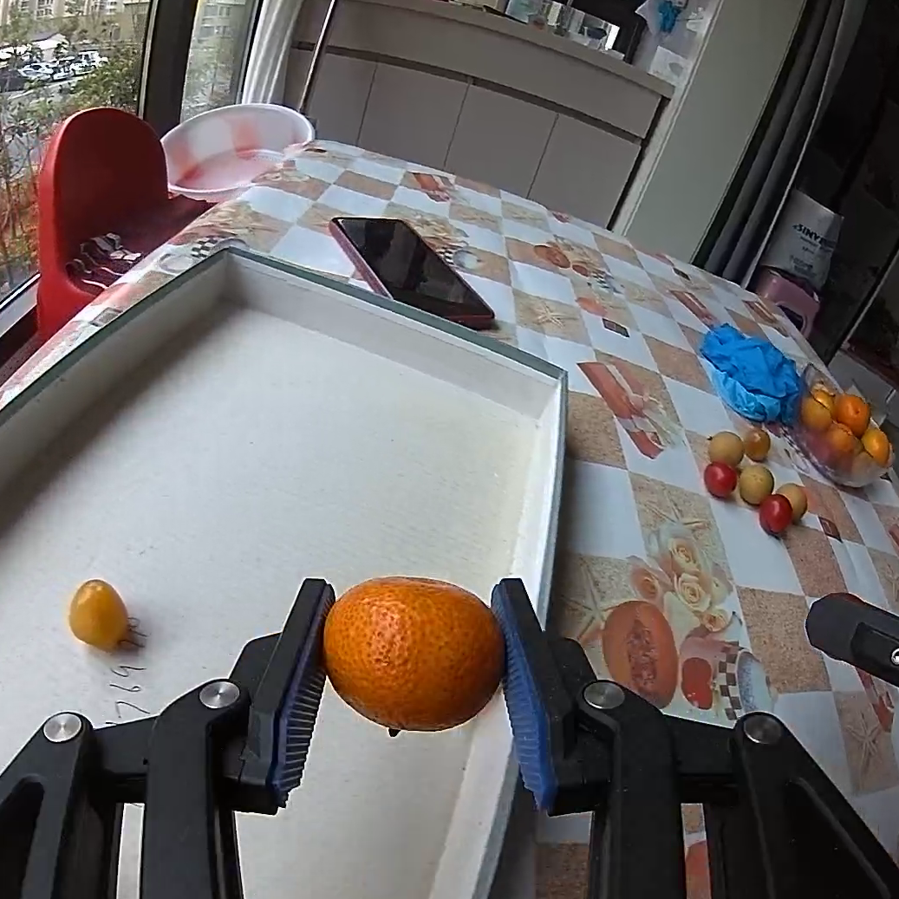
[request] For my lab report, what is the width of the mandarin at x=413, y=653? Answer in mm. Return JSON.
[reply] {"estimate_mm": 35}
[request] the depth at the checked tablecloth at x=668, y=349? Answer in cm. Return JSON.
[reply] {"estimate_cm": 43.6}
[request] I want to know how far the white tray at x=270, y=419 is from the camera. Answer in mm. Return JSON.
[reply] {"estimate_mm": 243}
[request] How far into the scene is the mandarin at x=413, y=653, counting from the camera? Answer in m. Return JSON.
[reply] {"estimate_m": 0.091}
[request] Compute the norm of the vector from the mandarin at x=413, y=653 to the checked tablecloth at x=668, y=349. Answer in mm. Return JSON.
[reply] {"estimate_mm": 435}
